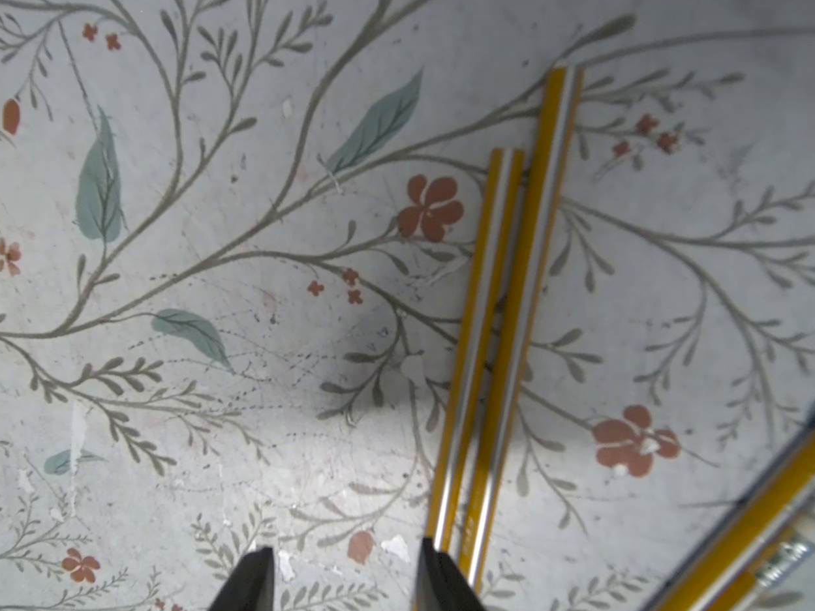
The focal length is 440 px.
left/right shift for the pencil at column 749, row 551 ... Right by 95 millimeters.
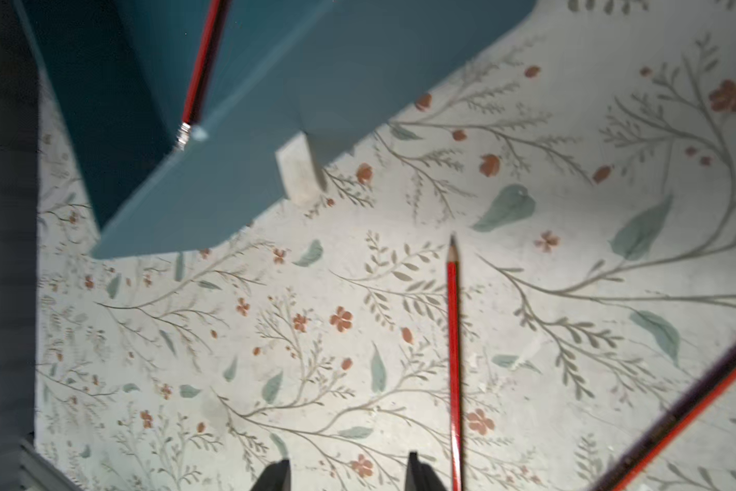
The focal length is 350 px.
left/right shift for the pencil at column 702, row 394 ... Right by 157 millimeters.
